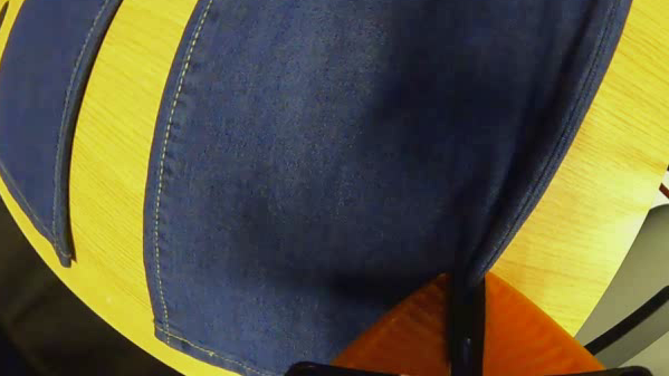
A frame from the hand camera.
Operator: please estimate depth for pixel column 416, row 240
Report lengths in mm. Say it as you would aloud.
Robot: One hundred twenty-four millimetres.
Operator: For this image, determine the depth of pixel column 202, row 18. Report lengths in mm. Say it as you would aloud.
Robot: One hundred twenty-nine millimetres.
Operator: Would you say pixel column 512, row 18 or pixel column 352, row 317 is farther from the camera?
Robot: Pixel column 352, row 317.
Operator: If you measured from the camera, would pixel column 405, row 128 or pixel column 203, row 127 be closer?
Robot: Pixel column 405, row 128.
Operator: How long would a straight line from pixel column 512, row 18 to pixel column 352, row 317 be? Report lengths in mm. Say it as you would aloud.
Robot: One hundred forty-two millimetres.
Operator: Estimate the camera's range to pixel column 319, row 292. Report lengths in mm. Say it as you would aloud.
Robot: One hundred thirty-nine millimetres.
